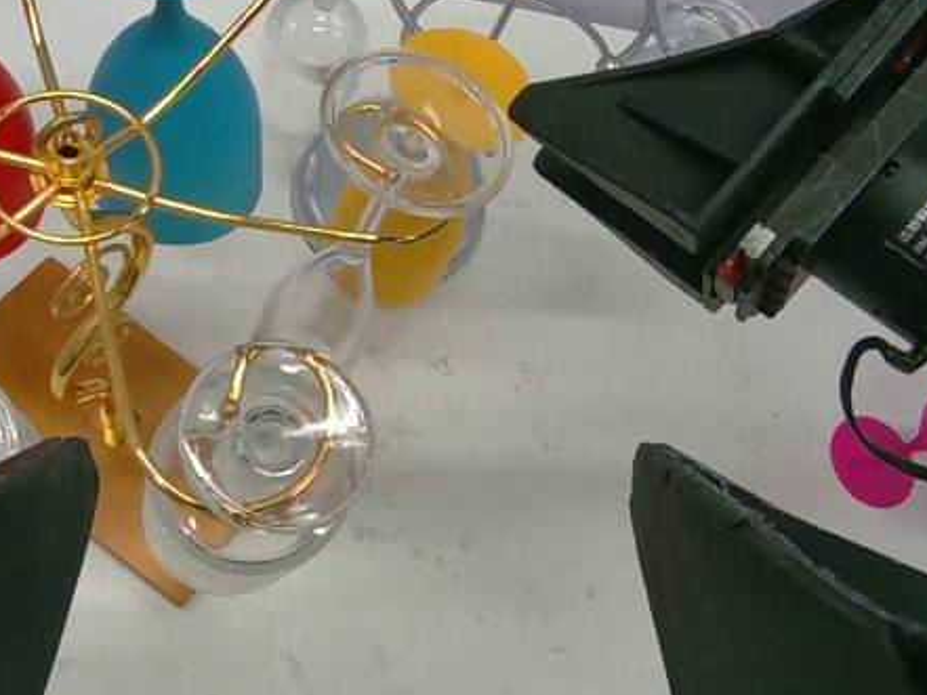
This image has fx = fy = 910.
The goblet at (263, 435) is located 113 millimeters from the end effector's fingertips.
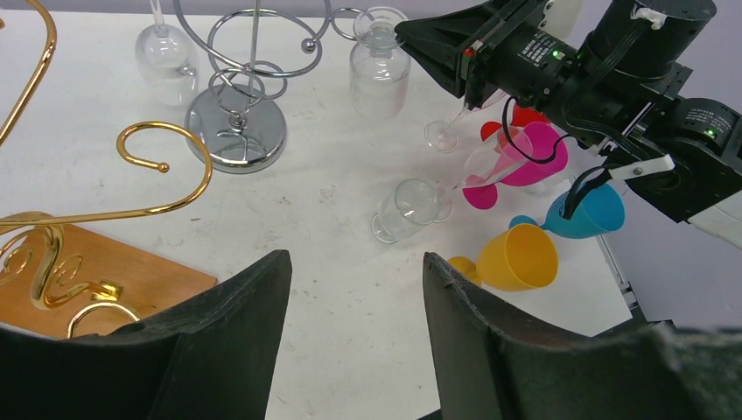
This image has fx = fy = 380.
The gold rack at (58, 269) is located 308 millimeters from the end effector's fingertips.
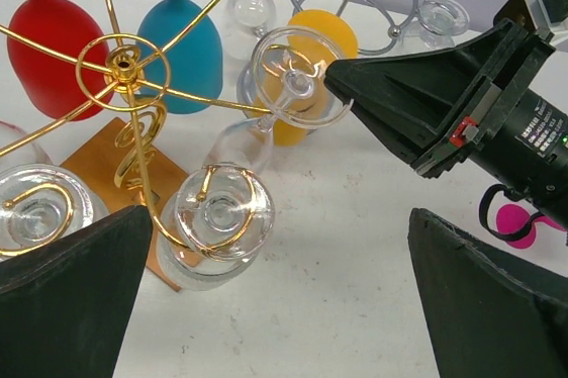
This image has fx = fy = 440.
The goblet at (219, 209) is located 103 millimeters from the end effector's fingertips.
